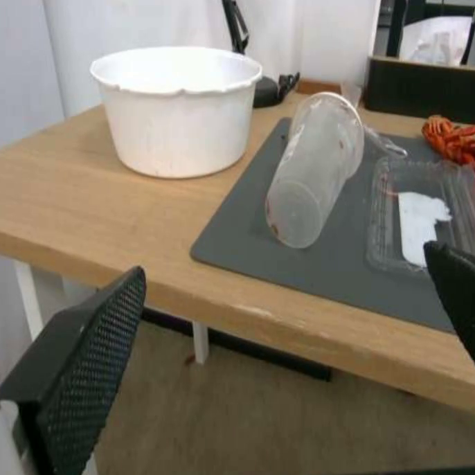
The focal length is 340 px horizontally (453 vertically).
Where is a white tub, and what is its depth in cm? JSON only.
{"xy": [174, 107], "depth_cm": 37.6}
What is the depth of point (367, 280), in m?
0.296
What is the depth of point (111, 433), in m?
1.024
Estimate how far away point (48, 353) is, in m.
0.077
